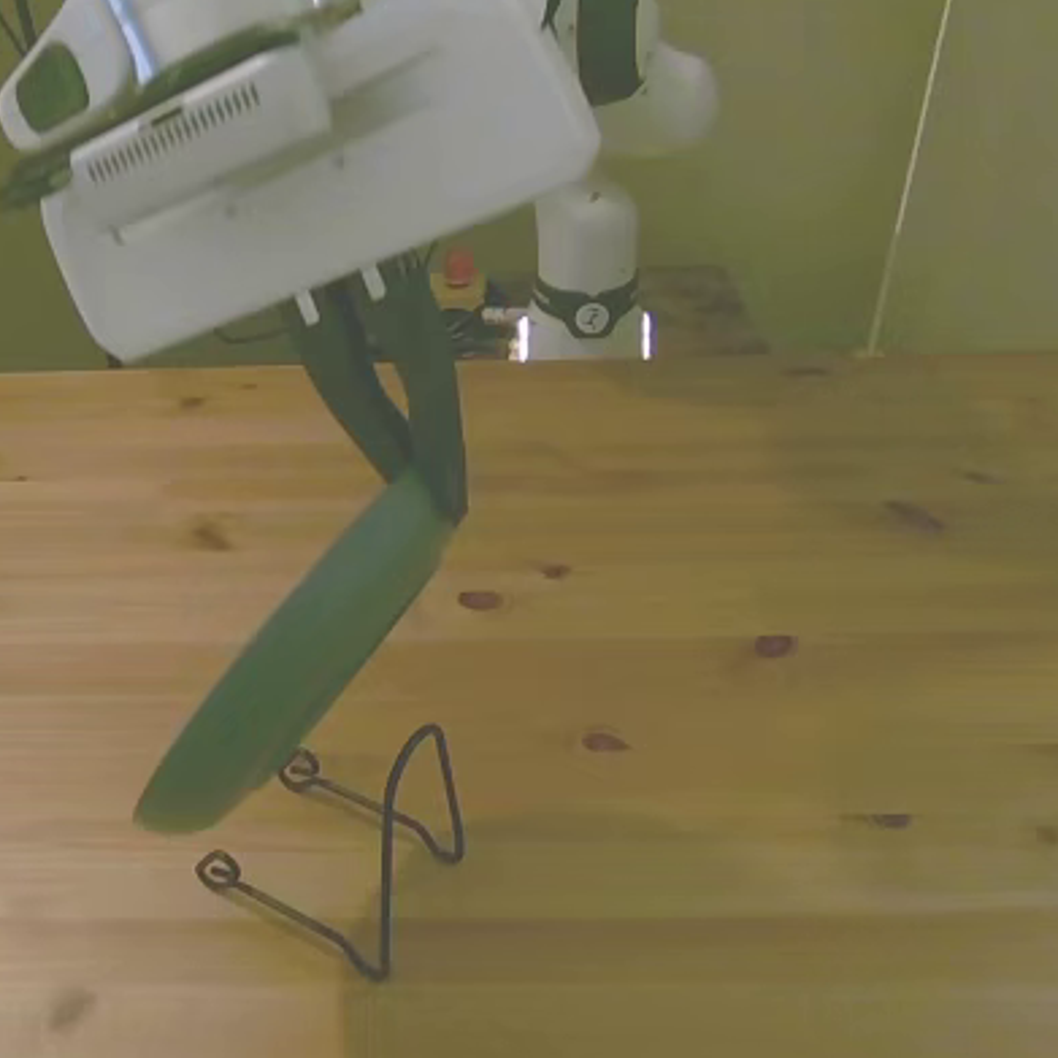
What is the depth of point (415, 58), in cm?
32.8
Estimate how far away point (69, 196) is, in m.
0.374
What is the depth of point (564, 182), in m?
0.325
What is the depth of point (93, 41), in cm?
33.5
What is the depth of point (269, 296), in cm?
37.1
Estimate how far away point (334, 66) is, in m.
0.334
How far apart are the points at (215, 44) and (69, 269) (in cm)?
11.1
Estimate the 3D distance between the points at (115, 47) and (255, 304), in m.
0.094
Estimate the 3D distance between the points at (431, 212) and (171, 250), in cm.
10.0
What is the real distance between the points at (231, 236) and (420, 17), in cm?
10.0
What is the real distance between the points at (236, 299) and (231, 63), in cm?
8.1
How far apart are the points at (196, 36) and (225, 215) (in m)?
0.064
